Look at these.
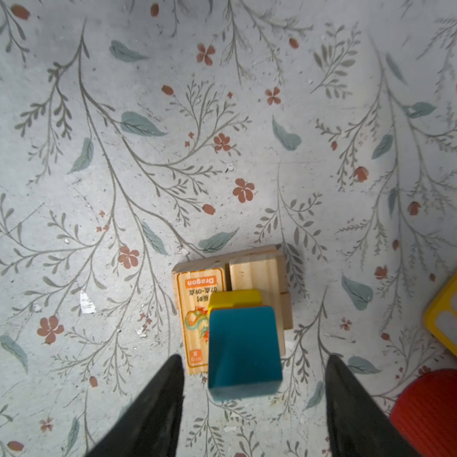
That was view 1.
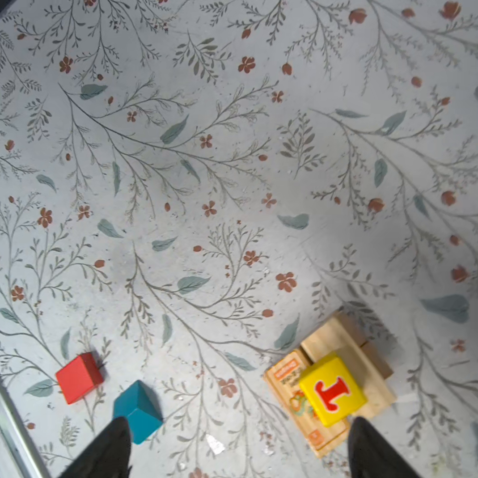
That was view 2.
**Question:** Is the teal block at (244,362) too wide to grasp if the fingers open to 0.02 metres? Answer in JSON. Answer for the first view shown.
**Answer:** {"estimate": true}

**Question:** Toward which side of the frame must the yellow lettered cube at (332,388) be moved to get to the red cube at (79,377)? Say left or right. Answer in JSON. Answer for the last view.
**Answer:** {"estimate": "left"}

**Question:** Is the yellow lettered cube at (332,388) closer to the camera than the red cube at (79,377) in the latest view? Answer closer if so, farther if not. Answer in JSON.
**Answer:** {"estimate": "closer"}

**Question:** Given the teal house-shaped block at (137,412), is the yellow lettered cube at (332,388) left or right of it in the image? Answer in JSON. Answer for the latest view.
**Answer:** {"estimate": "right"}

